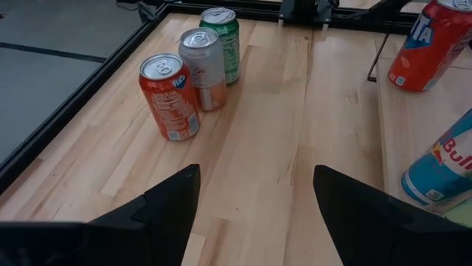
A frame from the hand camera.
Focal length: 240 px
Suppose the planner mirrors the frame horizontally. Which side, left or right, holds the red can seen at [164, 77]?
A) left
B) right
B)
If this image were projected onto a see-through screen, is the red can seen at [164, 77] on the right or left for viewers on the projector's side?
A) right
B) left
B)
